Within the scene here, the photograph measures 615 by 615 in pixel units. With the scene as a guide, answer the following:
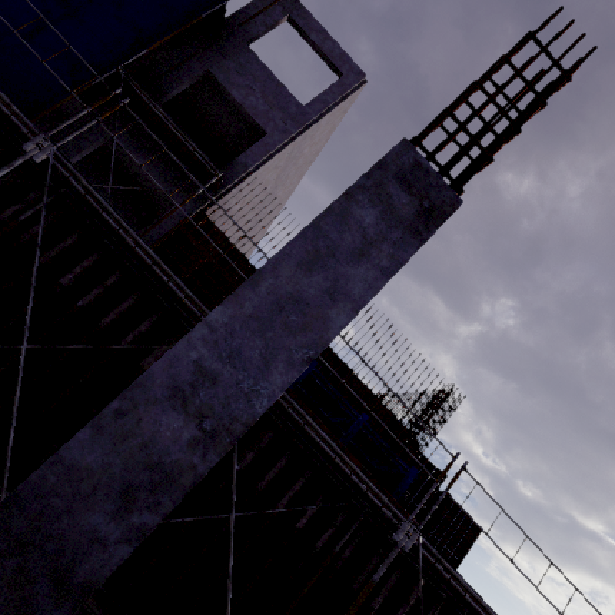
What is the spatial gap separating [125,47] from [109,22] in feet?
2.77

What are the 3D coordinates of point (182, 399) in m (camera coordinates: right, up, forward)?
(-0.66, -0.49, 2.36)

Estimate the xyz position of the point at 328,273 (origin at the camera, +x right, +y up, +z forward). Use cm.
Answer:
(12, 20, 279)

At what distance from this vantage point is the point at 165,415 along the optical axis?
7.60ft

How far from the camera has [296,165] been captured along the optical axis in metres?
19.8

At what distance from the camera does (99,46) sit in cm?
1214

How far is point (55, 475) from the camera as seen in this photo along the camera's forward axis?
210 cm

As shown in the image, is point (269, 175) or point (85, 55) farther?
point (269, 175)

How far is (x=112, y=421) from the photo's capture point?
2.23 meters

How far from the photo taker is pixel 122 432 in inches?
87.9

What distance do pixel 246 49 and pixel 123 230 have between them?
37.9 ft

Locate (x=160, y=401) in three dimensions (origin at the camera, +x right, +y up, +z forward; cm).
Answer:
(-77, -49, 233)

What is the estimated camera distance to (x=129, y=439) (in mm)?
2238

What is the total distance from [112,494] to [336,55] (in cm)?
1790

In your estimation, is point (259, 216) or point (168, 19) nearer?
point (168, 19)

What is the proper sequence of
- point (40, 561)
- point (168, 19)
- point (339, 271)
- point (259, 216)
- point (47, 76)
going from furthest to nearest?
point (259, 216), point (168, 19), point (47, 76), point (339, 271), point (40, 561)

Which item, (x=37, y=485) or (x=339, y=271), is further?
(x=339, y=271)

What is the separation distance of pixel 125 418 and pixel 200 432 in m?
0.39

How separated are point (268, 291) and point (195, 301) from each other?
437cm

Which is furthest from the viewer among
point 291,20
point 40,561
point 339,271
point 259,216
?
point 259,216

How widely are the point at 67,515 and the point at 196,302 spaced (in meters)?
4.82

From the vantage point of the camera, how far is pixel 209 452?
2.35 metres

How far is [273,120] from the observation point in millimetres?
15436
